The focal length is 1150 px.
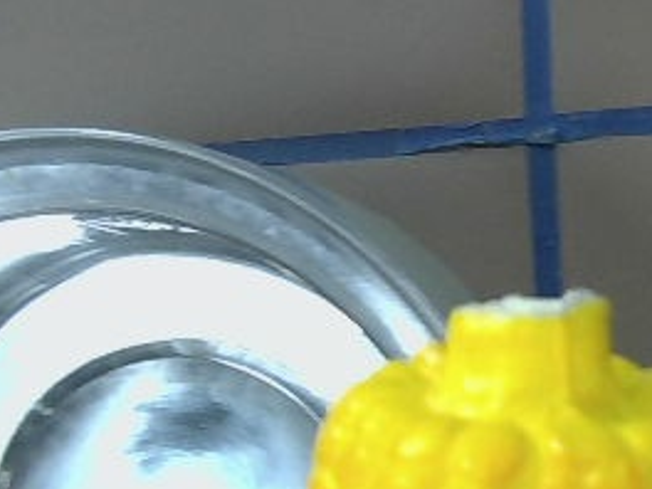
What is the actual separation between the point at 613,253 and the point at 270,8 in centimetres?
15.0

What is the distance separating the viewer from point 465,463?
102mm

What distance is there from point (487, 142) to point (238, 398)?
12.4cm

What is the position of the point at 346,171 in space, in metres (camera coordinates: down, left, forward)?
(-0.026, -0.008, 0.412)

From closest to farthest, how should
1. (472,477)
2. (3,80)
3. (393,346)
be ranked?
(472,477) → (393,346) → (3,80)

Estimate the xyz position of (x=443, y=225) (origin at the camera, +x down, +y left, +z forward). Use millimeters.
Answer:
(-6, -41, 403)

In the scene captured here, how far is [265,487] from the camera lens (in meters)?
0.372

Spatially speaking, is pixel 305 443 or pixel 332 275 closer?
pixel 332 275

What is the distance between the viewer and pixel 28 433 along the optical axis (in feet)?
1.270

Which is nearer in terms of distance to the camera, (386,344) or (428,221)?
(386,344)

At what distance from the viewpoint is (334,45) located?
0.416 meters

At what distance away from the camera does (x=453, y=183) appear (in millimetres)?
404

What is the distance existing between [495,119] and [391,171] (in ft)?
0.133

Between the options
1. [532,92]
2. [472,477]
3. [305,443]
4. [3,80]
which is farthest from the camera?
[3,80]

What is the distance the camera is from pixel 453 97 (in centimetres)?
40.7

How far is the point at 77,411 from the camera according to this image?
0.386m

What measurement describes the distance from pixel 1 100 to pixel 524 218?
0.646 feet

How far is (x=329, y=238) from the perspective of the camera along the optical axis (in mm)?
280

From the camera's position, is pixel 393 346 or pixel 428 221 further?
pixel 428 221

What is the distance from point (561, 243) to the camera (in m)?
0.395

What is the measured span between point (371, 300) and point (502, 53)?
0.159 meters

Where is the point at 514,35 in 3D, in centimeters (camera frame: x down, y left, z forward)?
(-7.3, -6.6, 40.4)

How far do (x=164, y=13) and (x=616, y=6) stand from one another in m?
0.161
